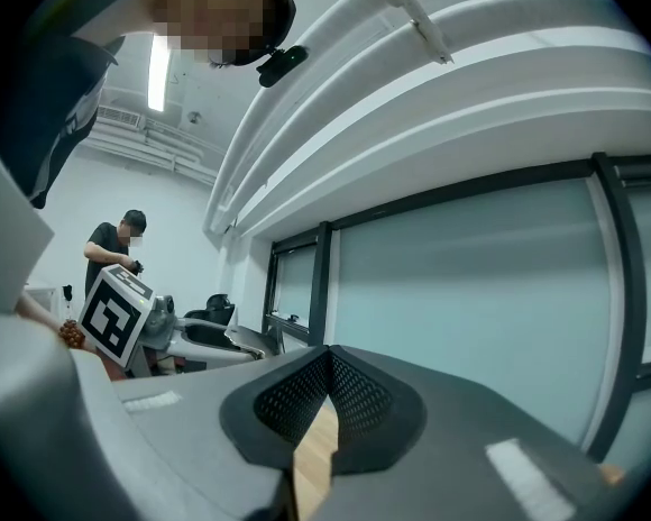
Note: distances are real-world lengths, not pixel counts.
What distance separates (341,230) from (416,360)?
95.7 cm

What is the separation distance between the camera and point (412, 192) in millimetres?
772

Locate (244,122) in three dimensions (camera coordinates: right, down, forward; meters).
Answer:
(-0.398, -0.662, 0.648)

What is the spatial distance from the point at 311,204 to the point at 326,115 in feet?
1.68

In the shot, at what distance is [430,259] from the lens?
731 mm

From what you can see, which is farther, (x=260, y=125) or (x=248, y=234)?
(x=248, y=234)

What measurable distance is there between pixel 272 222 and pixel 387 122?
1.10 m

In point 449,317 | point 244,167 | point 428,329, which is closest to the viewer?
point 449,317

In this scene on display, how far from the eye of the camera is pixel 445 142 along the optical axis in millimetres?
437

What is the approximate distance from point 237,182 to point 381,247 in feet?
7.99

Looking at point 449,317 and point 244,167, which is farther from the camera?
point 244,167

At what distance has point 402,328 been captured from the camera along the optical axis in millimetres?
765

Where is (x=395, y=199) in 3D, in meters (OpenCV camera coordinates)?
(0.384, -0.340, 0.862)

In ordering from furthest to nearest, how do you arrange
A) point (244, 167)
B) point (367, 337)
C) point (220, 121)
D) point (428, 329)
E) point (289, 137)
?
point (244, 167) > point (220, 121) > point (367, 337) > point (289, 137) > point (428, 329)

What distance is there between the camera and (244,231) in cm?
214.5

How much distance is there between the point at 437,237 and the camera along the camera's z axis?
2.373 ft

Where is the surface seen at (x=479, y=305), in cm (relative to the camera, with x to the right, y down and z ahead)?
(62.7, 18.4, 52.5)

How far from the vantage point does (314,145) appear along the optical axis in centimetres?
84.4

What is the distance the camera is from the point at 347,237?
1.18 meters

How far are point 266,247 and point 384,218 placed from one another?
4.449 feet

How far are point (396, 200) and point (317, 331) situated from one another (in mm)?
973

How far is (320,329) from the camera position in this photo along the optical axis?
1127 mm

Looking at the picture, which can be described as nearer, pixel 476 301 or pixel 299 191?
pixel 476 301
